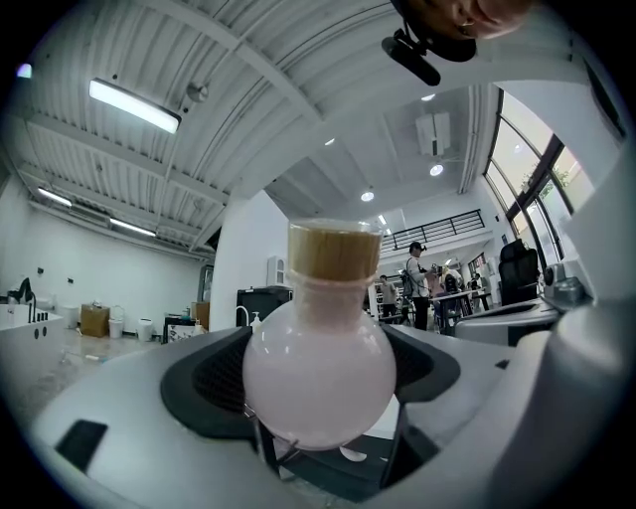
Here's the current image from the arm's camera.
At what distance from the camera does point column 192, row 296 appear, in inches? 140.4 inches.
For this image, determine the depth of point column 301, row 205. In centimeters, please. The camera is 743.0 centimeters from point column 301, row 205.
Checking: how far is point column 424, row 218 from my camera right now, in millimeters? About 5746 millimeters.
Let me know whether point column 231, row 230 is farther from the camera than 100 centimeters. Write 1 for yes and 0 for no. 1
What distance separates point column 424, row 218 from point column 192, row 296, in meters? I'd say 9.167 meters.
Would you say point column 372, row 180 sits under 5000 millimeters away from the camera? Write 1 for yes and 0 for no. 0
